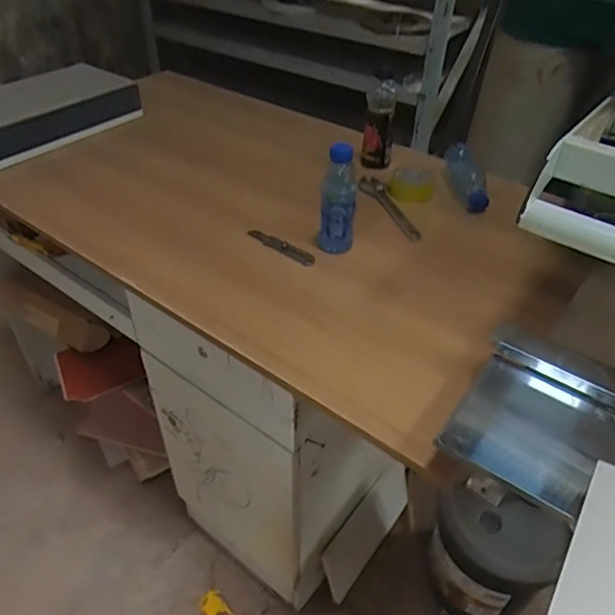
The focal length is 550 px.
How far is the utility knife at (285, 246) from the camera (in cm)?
103.5
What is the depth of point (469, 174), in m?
1.161
